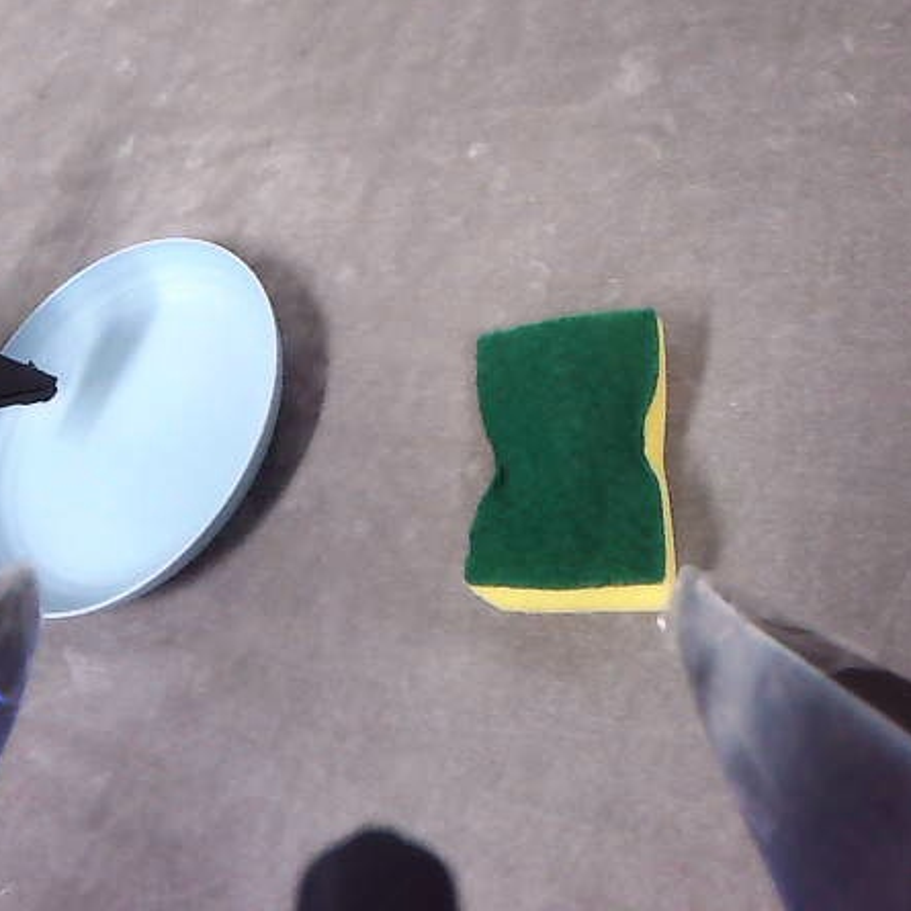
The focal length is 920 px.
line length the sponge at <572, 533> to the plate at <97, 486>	255 millimetres
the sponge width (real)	56 millimetres
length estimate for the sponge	103 millimetres
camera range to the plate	461 millimetres
